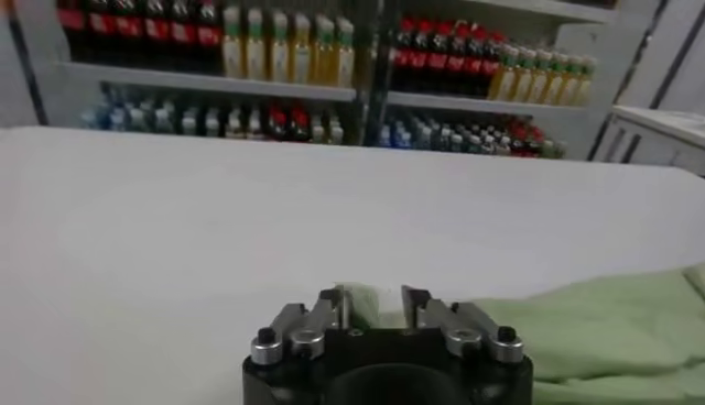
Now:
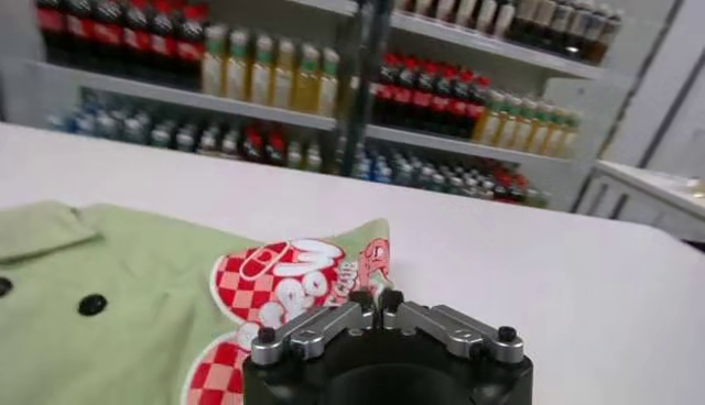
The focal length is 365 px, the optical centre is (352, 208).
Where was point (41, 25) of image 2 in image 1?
[63, 25]
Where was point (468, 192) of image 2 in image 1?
[487, 149]
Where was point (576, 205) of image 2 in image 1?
[593, 152]
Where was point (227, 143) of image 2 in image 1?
[252, 123]
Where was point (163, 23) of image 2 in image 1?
[180, 10]
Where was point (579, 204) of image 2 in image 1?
[597, 150]
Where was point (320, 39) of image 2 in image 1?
[330, 8]
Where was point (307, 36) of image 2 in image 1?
[316, 7]
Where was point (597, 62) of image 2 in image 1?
[610, 4]
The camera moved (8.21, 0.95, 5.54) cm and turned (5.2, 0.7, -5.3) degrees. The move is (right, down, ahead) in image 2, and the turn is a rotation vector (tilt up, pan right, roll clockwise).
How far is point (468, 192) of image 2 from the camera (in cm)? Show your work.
Same point in image 1: (487, 149)
Lens distortion: small
With the camera's turn undone = (487, 149) rotated by (-5.2, -0.7, 5.3) degrees = (484, 195)
Disparity in x = 484 - 468 = 16 px
Pixels from centre = 484 - 352 = 132 px
Depth = (focal length * move right - pixels from centre * move ahead) / disparity = (365 * 8.21 - 132 * 5.54) / 16 = (2996.65 - 731.28) / 16 = 2265.37 / 16 = 141.6 cm
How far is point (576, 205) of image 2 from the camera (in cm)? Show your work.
Same point in image 1: (593, 152)
Lens distortion: small
With the camera's turn undone = (593, 152) rotated by (-5.2, -0.7, 5.3) degrees = (588, 208)
Disparity in x = 588 - 576 = 12 px
Pixels from centre = 588 - 352 = 236 px
Depth = (focal length * move right - pixels from centre * move ahead) / disparity = (365 * 8.21 - 236 * 5.54) / 12 = (2996.65 - 1307.44) / 12 = 1689.21 / 12 = 140.8 cm
